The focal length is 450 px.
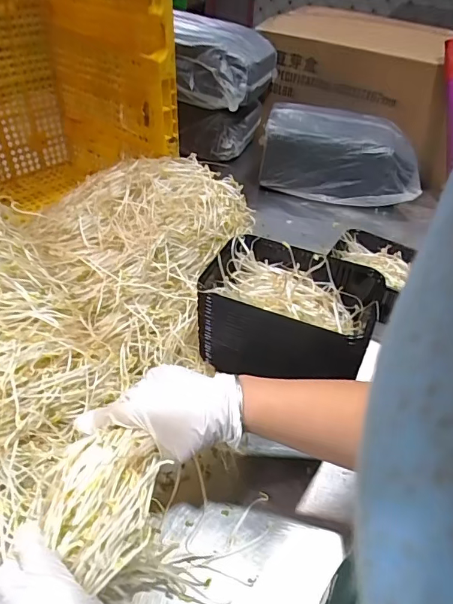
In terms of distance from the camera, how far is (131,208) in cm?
65.1

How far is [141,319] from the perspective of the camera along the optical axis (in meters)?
0.60

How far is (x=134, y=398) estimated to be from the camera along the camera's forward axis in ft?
1.32

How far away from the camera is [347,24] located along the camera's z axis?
1062mm

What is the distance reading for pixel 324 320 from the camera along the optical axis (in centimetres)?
47.9

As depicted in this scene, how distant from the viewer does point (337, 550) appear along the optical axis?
0.45m

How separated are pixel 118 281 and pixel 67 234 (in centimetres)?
11.1

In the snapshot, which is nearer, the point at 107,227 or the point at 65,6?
the point at 107,227

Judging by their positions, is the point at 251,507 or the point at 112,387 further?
the point at 112,387

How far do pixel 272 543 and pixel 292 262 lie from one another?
0.29 metres

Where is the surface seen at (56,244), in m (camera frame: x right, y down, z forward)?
(-0.234, -0.078, 0.621)

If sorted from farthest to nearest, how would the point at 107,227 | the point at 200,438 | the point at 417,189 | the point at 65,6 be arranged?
the point at 417,189 → the point at 65,6 → the point at 107,227 → the point at 200,438

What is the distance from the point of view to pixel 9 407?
18.25 inches

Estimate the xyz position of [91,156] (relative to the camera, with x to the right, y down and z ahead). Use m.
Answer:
(-0.275, -0.297, 0.927)

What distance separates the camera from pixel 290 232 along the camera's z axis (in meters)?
0.87

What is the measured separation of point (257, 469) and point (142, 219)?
1.214ft

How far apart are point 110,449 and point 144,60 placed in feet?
1.91

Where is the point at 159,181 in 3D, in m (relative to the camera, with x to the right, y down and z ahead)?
(-0.101, -0.181, 0.682)

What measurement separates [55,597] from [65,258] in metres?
0.42

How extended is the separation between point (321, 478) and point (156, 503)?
6.96 inches

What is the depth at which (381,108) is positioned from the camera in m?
1.00

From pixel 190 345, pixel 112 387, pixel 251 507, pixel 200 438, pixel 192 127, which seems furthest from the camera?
pixel 192 127

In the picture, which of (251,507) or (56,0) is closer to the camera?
(251,507)
